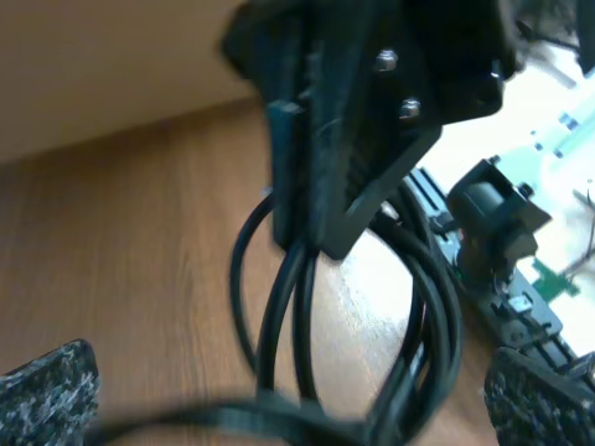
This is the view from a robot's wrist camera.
1. If I'm looking through this camera, how far away is the point at <56, 52>?
[A] 243 millimetres
[B] 410 millimetres
[C] 692 millimetres
[C] 692 millimetres
2. What's the length of the vector from the point at <357, 323> to the point at <41, 143>?
[A] 348 millimetres
[B] 716 millimetres
[C] 169 millimetres
[B] 716 millimetres
3. What's farther from the viewpoint: the point at <326, 195> or the point at <357, 323>?
[A] the point at <357, 323>
[B] the point at <326, 195>
[A] the point at <357, 323>
4. Camera distance of the point at <88, 36>?
[A] 488 millimetres
[B] 687 millimetres
[B] 687 millimetres
5. Which one is less deep in the scene, the point at <234, 372> or the point at <41, 143>?
[A] the point at <234, 372>
[B] the point at <41, 143>
[A] the point at <234, 372>
6. What's the distance from my viewpoint to the point at <531, 55>?
[A] 1187 millimetres
[B] 584 millimetres
[C] 2412 millimetres
[C] 2412 millimetres
